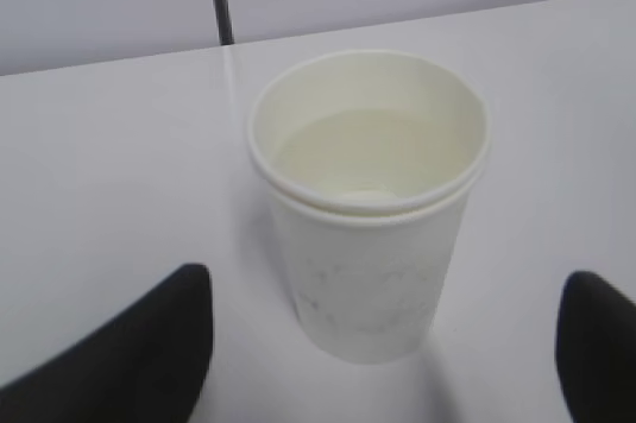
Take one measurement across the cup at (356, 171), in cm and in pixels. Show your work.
Physical size ≈ 10.0 cm
Endpoints: (304, 328), (396, 53)
Apparent size = √((396 - 304)² + (328 - 53)²) = 290 px
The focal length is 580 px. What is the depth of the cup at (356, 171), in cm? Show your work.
Distance from the camera = focal length × physical size / apparent size = 580 × 10.0 / 290 = 20.0 cm
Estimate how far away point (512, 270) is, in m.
0.232
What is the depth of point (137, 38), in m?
0.360
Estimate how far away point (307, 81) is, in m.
0.195
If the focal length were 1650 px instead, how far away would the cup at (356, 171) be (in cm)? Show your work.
Distance from the camera = focal length × physical size / apparent size = 1650 × 10.0 / 290 = 56.9 cm
